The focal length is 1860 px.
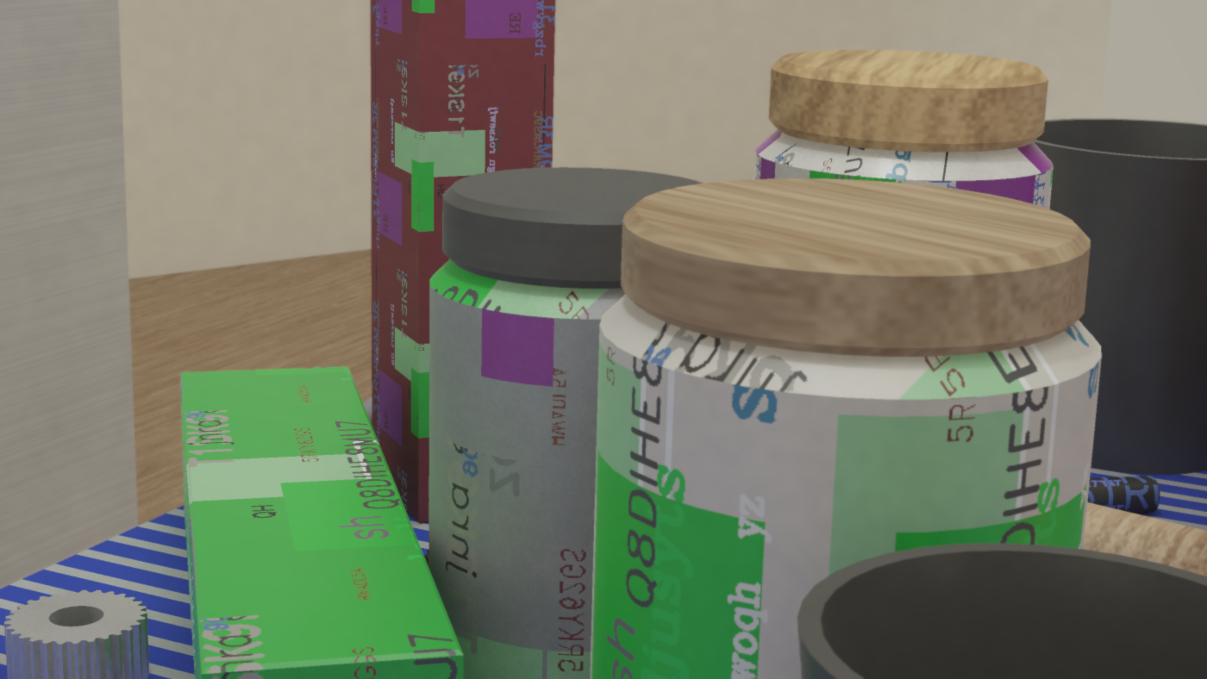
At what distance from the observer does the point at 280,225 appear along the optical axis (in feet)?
13.108

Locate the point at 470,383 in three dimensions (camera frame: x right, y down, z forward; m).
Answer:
(-0.026, 0.009, 0.370)

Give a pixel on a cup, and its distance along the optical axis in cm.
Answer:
(1141, 282), 55.1 cm

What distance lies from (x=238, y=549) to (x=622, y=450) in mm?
112

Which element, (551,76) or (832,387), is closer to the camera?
(832,387)

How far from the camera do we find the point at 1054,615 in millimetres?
266

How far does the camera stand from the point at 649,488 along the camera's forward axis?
29.7 cm

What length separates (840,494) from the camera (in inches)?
11.04

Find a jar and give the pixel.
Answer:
(824, 405)

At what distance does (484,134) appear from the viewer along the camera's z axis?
19.39 inches

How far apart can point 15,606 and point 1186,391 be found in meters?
0.341

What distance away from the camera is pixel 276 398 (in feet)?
1.596

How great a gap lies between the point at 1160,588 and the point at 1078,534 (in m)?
0.047

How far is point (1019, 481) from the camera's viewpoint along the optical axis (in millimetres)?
287

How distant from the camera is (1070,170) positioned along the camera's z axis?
21.72 inches

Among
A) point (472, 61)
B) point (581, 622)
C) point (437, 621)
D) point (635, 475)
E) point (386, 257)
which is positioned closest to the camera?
point (635, 475)

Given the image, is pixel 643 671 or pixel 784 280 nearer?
pixel 784 280

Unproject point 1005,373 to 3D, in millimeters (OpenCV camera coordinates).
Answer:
(61, 5, 283)

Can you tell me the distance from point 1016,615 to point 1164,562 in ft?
0.633
